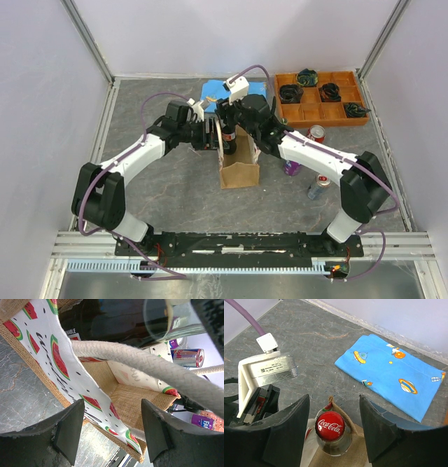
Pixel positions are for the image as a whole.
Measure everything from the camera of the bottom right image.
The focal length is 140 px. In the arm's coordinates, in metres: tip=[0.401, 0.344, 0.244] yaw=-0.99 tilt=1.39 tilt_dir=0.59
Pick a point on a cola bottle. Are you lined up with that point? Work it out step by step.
Cola bottle: at (330, 428)
Spot straight below the gripper: (336, 432)
Error right in the image ≈ -0.004 m
Error up in the image ≈ -0.032 m, ignoring height (the point only appears above the landing spot because of the viewpoint)
Image right, in the arm's axes = (cos(yaw), sin(yaw)) = (cos(-0.99), sin(-0.99)) = (0.549, -0.836)
Image up, in the arm's axes = (-sin(yaw), cos(yaw)) = (0.836, 0.549)
Move = error right × image right + error up × image up = -0.004 × (0.549, -0.836) + (-0.032) × (0.836, 0.549) = (-0.029, -0.014) m
New position = tip + move = (0.401, 0.344) + (-0.029, -0.014) = (0.372, 0.330) m
Distance to move = √((-0.029)² + (-0.014)²) = 0.032 m
Lined up (within 0.02 m)? 0.032 ≥ 0.02, so no
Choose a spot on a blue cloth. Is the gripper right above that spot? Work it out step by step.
Blue cloth: at (392, 379)
Spot straight below the gripper: (336, 432)
Error right in the image ≈ 0.162 m
Error up in the image ≈ 0.141 m
Image right, in the arm's axes = (cos(yaw), sin(yaw)) = (cos(-0.99), sin(-0.99)) = (0.549, -0.836)
Image up, in the arm's axes = (-sin(yaw), cos(yaw)) = (0.836, 0.549)
Move = error right × image right + error up × image up = 0.162 × (0.549, -0.836) + 0.141 × (0.836, 0.549) = (0.207, -0.058) m
New position = tip + move = (0.401, 0.344) + (0.207, -0.058) = (0.608, 0.286) m
Distance to move = √(0.207² + (-0.058)²) = 0.215 m
Lined up (within 0.02 m)? 0.215 ≥ 0.02, so no
